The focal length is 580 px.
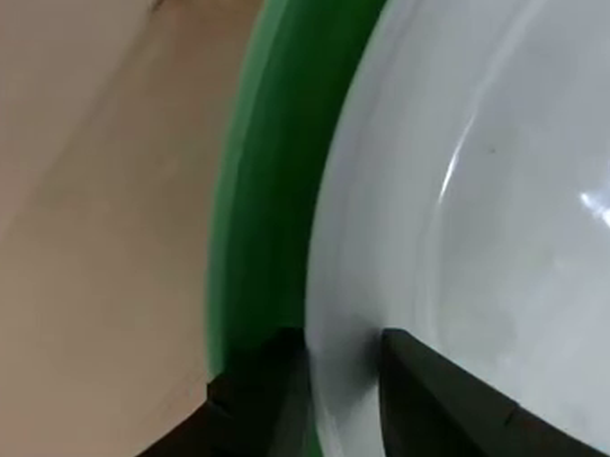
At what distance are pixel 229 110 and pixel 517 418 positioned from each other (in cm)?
7.7

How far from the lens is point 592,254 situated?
5.05 inches

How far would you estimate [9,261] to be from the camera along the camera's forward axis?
4.68 inches

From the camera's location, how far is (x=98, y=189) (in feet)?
0.383

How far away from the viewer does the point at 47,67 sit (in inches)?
4.24

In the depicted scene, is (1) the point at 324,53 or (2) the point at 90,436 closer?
(1) the point at 324,53

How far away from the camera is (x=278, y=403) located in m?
0.072

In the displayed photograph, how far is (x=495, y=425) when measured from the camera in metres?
0.068

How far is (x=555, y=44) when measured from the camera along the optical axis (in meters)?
0.114

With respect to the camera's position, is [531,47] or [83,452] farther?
[83,452]

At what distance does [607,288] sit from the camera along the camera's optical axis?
0.131m

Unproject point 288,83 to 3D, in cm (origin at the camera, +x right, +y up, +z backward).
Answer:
(-0.3, 2.5, -10.1)

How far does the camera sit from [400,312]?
11.6cm

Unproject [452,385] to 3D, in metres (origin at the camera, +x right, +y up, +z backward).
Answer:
(0.020, -0.021, -0.080)

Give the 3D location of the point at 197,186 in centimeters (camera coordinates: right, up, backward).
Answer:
(-2.3, 0.9, -12.0)

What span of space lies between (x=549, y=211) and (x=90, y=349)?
0.104 meters

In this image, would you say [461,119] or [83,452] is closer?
[461,119]

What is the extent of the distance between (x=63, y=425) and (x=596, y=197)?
13.1 centimetres

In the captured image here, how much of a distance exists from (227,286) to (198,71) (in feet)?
0.138

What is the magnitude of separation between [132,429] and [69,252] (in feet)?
0.158
